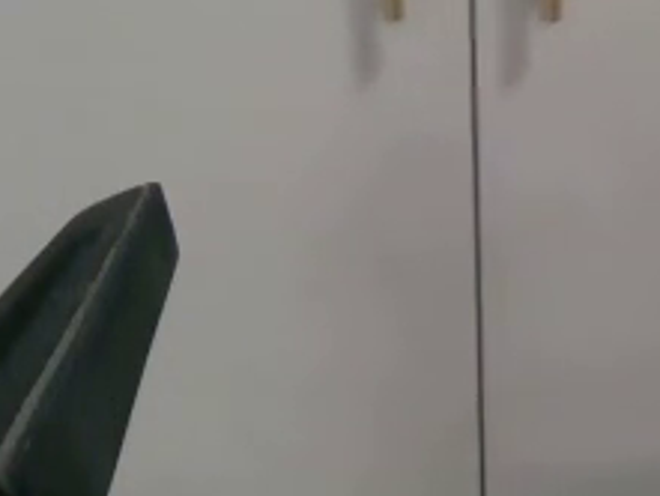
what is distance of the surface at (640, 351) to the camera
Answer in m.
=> approx. 0.622 m
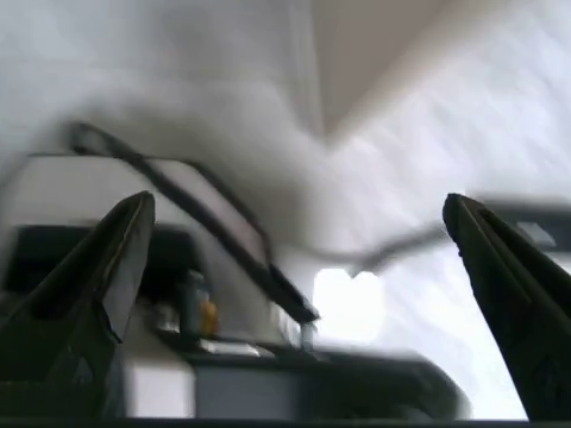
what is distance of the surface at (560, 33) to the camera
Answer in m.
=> approx. 0.758 m
